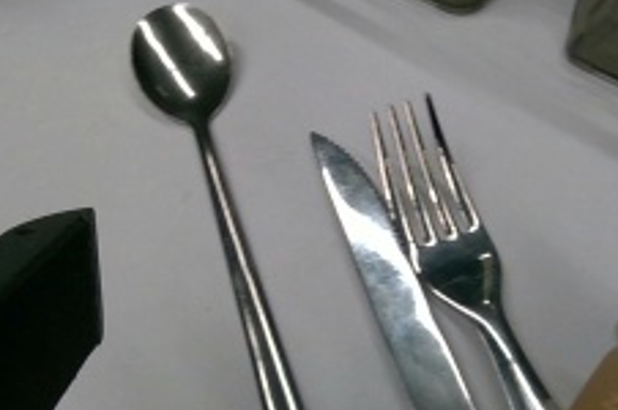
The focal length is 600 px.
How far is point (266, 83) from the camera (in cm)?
21.8
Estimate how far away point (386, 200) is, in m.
0.178
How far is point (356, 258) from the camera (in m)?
0.164
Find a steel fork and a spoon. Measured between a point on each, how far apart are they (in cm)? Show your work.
Steel fork: pixel (449, 247), depth ≈ 16.3 cm
Spoon: pixel (181, 56), depth ≈ 21.4 cm
Gap across the image ≈ 10.6 cm
Depth gap = 21.4 - 16.3 = 5.1 cm
Total distance = √(gap across the image² + depth gap²) = √(10.6² + 5.1²) = 11.8 cm
